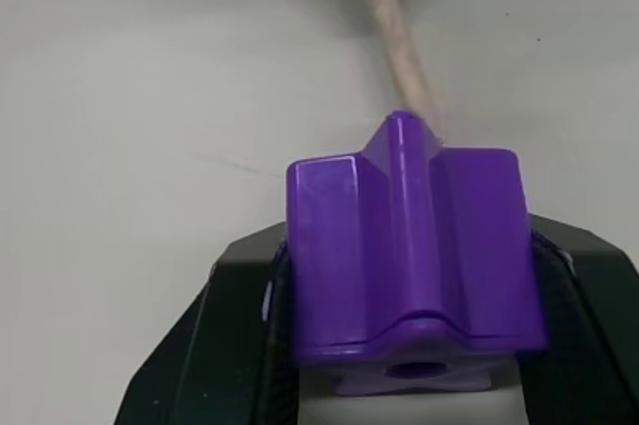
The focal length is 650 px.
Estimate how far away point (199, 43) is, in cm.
11.9
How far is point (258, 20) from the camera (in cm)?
12.1
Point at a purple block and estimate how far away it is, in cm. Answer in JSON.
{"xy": [411, 258], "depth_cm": 7.3}
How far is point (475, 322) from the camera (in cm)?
7.5
